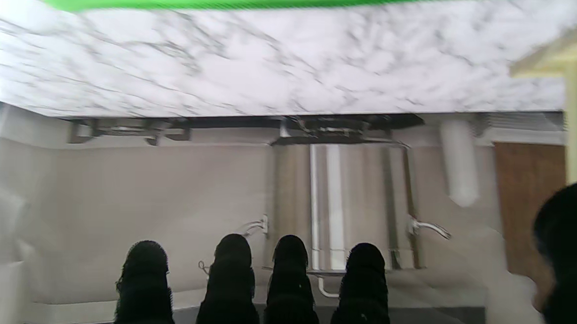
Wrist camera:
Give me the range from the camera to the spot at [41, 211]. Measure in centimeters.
39.8
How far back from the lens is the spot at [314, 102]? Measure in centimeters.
41.6
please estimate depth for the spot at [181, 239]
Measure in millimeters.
441
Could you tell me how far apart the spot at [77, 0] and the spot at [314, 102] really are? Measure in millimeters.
300
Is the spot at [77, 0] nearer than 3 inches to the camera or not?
no
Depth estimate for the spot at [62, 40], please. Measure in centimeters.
23.1
